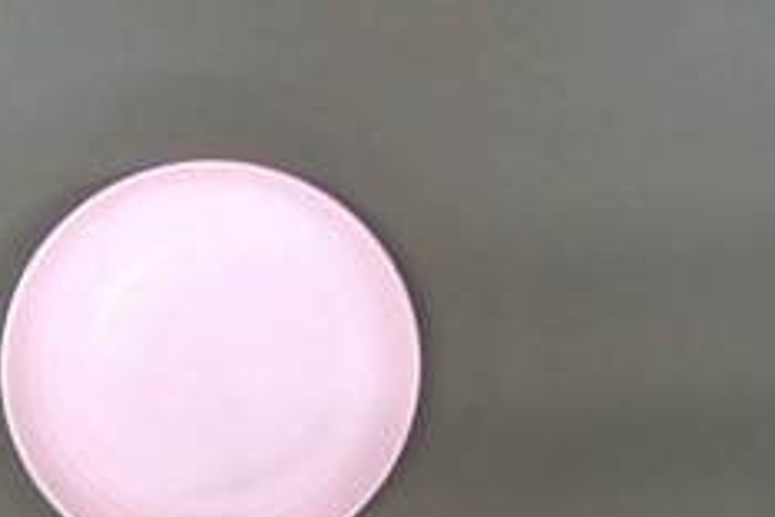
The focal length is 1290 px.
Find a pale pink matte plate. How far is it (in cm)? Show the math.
Location: (213, 366)
Endpoints: (62, 516), (357, 220)
Span in the image = √((357 − 62)² + (516 − 220)²) = 418 px
Actual span ≈ 20.3 cm
Depth = focal length × actual span / span in the image = 1290 × 20.3 / 418 = 62.6 cm
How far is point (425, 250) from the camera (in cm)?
64.4
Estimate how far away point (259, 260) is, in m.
0.630
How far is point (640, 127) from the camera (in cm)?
64.5
